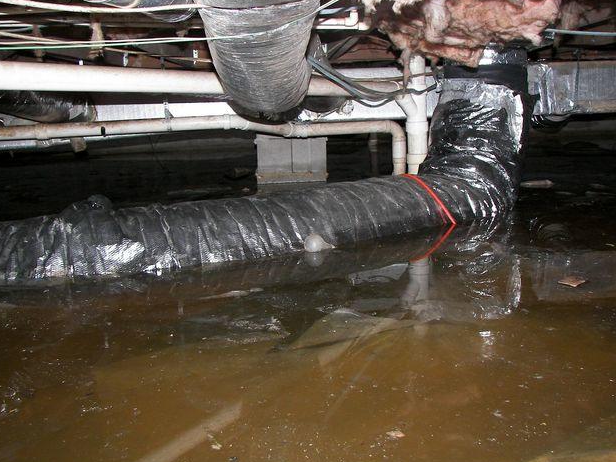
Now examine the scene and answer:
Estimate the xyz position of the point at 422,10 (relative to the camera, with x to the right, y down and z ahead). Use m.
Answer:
(0.56, -1.07, 2.52)

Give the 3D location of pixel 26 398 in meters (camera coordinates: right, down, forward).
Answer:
(-0.82, 0.49, 1.51)

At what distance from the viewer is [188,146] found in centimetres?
946

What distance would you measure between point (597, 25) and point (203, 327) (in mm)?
3831

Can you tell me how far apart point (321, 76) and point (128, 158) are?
5.96 metres

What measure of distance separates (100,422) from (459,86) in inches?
121

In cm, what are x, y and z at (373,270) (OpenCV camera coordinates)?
(32, 19, 254)

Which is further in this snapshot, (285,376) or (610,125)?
(610,125)

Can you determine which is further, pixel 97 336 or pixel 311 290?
pixel 311 290

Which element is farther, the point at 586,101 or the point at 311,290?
the point at 586,101

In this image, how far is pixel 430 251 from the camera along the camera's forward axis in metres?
2.82

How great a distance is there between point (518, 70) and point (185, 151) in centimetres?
697

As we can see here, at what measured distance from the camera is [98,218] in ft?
8.67

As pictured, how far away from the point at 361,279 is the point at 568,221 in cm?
177

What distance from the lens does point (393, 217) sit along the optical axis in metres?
3.14

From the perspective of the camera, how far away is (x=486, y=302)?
206cm

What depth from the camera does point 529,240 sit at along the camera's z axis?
117 inches

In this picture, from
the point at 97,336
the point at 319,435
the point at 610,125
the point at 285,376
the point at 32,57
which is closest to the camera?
the point at 319,435

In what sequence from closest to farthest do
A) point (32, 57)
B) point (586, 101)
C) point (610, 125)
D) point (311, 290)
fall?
1. point (311, 290)
2. point (32, 57)
3. point (586, 101)
4. point (610, 125)

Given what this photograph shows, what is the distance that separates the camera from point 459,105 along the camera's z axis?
354cm

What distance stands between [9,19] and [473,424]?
2361 millimetres

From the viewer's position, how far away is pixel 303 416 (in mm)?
1359

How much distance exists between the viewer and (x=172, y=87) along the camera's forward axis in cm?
270
